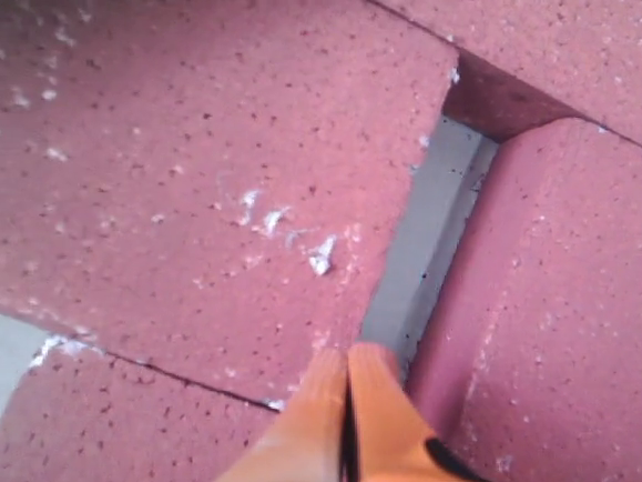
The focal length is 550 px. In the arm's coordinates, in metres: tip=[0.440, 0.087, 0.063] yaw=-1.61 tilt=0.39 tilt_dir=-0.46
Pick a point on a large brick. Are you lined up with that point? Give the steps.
Large brick: at (562, 369)
Where the gripper would land: (330, 357)
Offset right in the image ≈ 0.072 m
Offset up in the image ≈ -0.006 m
Image right, in the arm's axes = (cos(yaw), sin(yaw)) = (cos(-1.61), sin(-1.61)) = (-0.039, -0.999)
Image up, in the arm's axes = (-sin(yaw), cos(yaw)) = (0.999, -0.039)
Move = offset right × image right + offset up × image up = 0.072 × (-0.039, -0.999) + (-0.006) × (0.999, -0.039) = (-0.009, -0.072) m
New position = tip + move = (0.440, 0.087) + (-0.009, -0.072) = (0.431, 0.015) m
Distance to move = √((-0.009)² + (-0.072)²) = 0.073 m
Lined up (within 0.02 m)? 0.073 ≥ 0.02, so no
